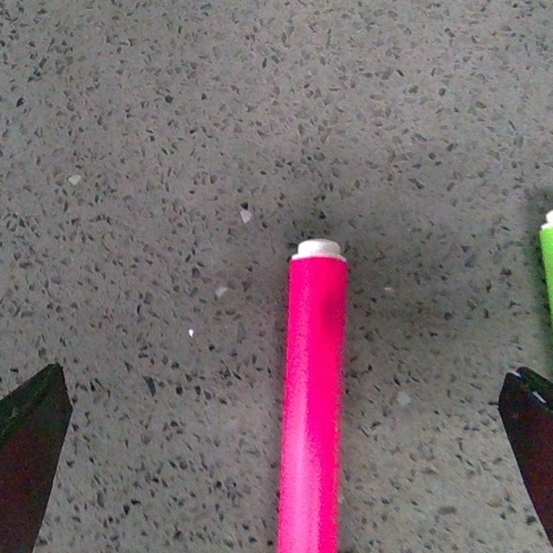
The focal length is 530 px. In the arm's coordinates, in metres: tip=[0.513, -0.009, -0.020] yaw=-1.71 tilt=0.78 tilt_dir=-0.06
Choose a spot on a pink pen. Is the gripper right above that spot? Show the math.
Pink pen: pixel (309, 481)
Spot straight below the gripper: (274, 386)
Gap right in the picture ≈ 0.008 m
Gap up in the picture ≈ -0.023 m
Picture right, in the arm's axes = (cos(yaw), sin(yaw)) = (cos(-1.71), sin(-1.71)) = (-0.139, -0.990)
Picture up, in the arm's axes = (-sin(yaw), cos(yaw)) = (0.990, -0.139)
Move = gap right · picture right + gap up · picture up = 0.008 · (-0.139, -0.990) + (-0.023) · (0.990, -0.139) = (-0.024, -0.005) m
Target = tip + move = (0.513, -0.009) + (-0.024, -0.005) = (0.489, -0.014) m
Length of the move = √((-0.024)² + (-0.005)²) = 0.025 m
Lined up (within 0.02 m)? 0.025 ≥ 0.02, so no
